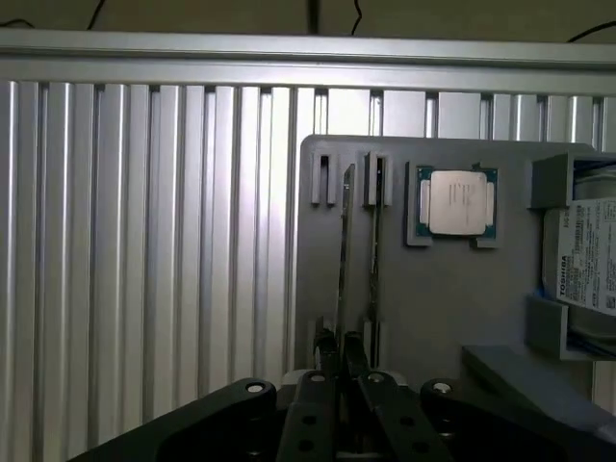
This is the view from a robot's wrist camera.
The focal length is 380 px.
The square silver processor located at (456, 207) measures 1.9 inches across.
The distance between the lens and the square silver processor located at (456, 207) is 9.8 inches.
